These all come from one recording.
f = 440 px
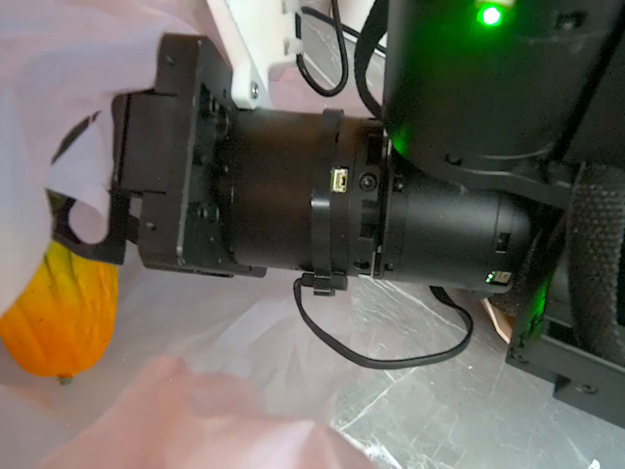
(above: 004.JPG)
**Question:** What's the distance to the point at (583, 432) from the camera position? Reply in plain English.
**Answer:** It's about 12.5 inches away.

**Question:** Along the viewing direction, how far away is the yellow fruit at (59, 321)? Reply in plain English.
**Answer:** Maybe 6.6 inches.

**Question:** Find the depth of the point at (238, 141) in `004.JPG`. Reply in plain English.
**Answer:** About 5.3 inches.

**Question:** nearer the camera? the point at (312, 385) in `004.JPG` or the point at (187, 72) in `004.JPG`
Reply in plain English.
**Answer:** I'd say the point at (187, 72) in `004.JPG`.

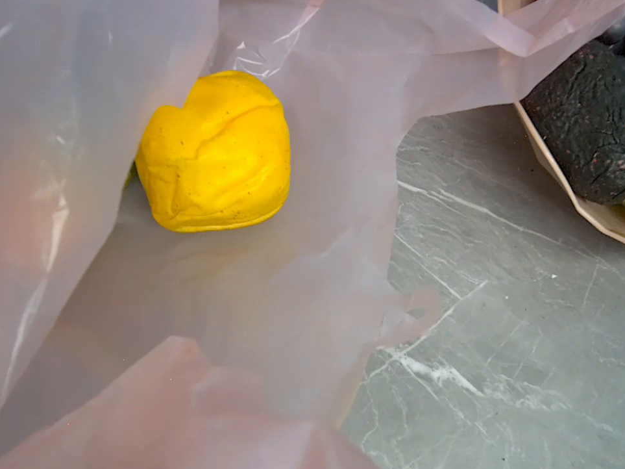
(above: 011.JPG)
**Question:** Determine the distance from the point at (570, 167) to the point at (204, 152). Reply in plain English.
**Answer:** 7.8 inches or so.

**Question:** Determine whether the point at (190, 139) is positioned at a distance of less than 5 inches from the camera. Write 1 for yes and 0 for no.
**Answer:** 0

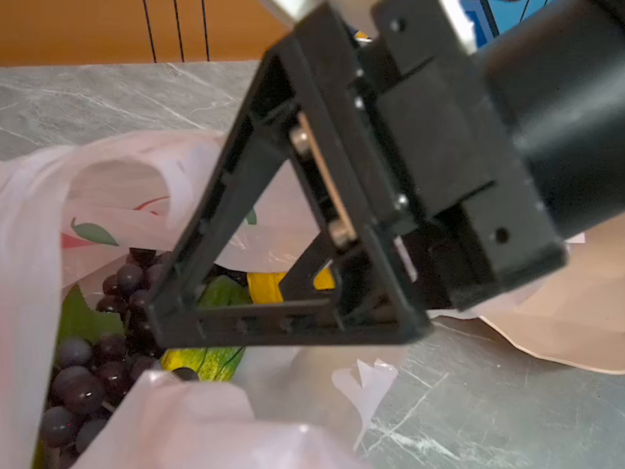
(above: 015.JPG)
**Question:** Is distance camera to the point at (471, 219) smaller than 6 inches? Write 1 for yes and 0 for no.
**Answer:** 1

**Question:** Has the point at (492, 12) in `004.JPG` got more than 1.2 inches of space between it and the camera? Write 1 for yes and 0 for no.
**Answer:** 1

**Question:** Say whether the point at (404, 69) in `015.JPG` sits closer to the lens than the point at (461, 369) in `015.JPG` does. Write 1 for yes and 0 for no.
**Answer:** 1

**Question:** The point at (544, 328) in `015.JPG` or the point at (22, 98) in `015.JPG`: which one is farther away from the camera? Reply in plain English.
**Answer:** The point at (22, 98) in `015.JPG` is further away.

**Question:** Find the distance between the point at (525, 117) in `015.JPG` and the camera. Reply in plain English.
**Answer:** 3.7 inches or so.

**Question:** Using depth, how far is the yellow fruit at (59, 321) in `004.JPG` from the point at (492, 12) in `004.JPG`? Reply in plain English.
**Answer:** It's about 6.7 inches.

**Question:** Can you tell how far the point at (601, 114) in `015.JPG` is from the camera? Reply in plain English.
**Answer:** Its depth is about 3.5 inches.

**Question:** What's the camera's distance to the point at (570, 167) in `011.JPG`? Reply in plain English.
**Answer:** Depth: 9.6 inches.

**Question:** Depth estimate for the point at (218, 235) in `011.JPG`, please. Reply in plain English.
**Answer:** About 9.8 inches.

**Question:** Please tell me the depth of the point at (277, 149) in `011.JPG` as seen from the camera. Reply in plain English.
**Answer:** 8.6 inches, roughly.

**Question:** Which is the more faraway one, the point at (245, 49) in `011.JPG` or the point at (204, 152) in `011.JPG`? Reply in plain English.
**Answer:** The point at (245, 49) in `011.JPG` is further away.

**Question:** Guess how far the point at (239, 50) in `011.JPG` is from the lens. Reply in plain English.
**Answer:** Roughly 10.7 inches from the viewpoint.

